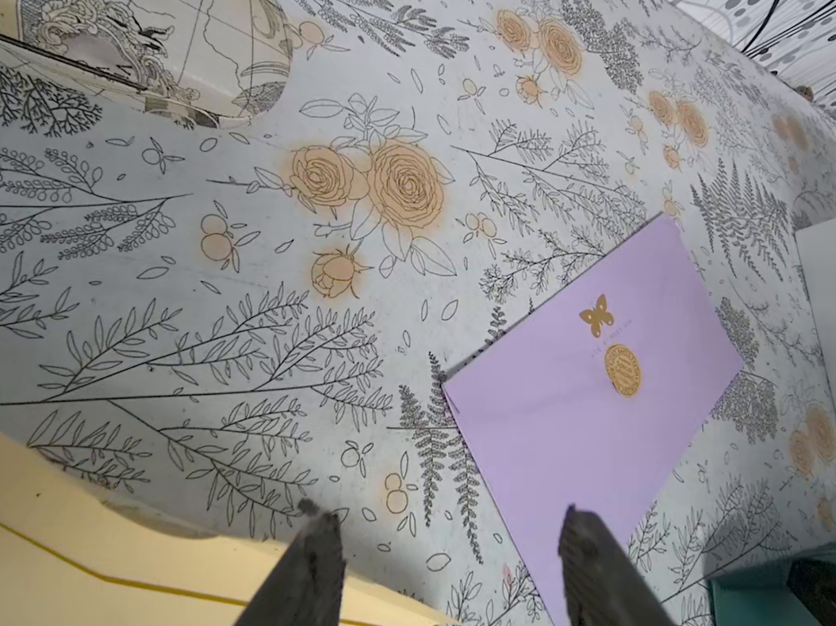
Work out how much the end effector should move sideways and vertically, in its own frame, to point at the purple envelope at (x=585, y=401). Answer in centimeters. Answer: right 7, then down 10
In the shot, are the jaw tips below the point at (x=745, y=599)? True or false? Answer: false
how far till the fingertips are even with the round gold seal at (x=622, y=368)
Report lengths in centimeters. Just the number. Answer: 17
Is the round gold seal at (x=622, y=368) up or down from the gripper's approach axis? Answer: down
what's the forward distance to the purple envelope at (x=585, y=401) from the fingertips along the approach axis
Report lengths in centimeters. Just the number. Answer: 14
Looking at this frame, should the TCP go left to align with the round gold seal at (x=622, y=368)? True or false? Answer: false
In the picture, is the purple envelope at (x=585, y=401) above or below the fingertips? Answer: above
